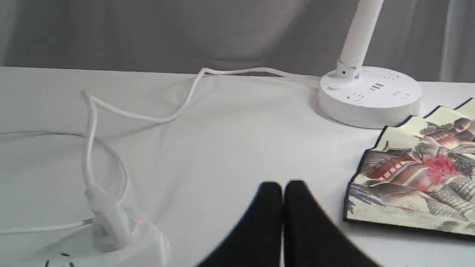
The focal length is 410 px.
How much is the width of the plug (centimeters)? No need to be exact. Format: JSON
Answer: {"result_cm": 4}
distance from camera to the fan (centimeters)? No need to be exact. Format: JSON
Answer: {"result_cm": 45}
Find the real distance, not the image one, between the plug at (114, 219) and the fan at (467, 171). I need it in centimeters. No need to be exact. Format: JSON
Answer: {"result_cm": 36}
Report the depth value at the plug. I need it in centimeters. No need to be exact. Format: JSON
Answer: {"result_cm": 32}
